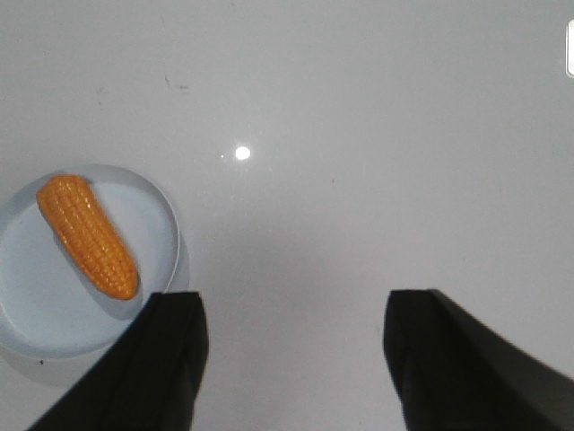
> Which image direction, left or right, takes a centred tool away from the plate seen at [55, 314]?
Right
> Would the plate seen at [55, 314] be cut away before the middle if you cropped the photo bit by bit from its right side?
No
